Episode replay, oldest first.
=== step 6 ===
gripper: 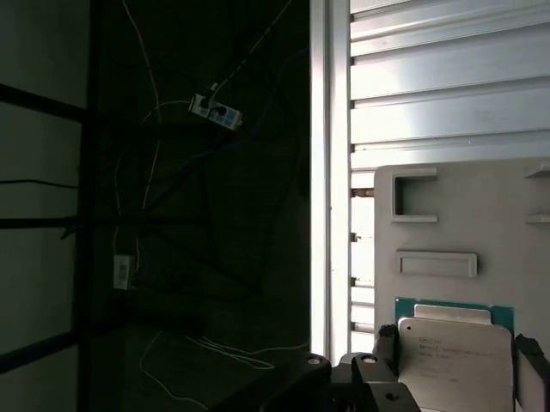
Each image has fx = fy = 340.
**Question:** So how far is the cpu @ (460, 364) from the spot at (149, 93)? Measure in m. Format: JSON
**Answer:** {"answer_m": 1.47}

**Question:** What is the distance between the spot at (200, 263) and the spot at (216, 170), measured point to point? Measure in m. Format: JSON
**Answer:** {"answer_m": 0.34}

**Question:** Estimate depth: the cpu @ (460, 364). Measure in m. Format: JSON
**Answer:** {"answer_m": 0.12}

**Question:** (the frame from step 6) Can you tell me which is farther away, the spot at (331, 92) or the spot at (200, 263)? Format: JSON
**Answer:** {"answer": "spot at (200, 263)"}

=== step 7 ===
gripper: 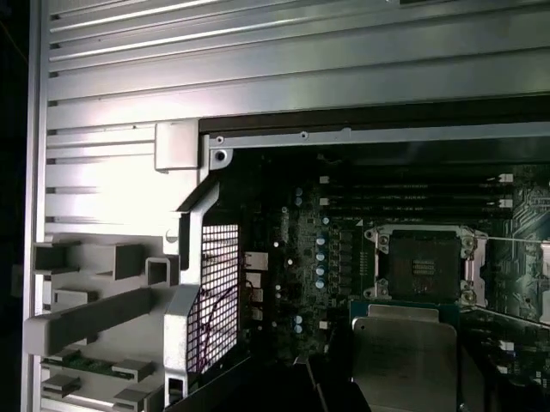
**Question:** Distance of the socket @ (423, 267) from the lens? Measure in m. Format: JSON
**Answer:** {"answer_m": 0.28}

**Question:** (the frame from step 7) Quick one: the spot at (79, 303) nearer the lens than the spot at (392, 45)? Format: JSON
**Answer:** {"answer": false}

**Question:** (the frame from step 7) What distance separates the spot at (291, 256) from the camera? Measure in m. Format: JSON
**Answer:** {"answer_m": 0.31}

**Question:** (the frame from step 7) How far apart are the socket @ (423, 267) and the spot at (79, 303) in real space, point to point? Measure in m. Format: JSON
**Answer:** {"answer_m": 0.36}

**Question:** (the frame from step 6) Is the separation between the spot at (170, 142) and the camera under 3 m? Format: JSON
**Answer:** {"answer": true}

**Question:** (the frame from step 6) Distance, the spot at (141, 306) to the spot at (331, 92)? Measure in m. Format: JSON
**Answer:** {"answer_m": 1.34}

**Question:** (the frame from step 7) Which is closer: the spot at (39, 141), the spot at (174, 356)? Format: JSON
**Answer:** {"answer": "spot at (174, 356)"}

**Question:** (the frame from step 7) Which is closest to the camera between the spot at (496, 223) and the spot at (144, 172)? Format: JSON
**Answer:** {"answer": "spot at (496, 223)"}

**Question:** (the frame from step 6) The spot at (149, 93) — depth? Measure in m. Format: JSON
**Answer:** {"answer_m": 1.36}

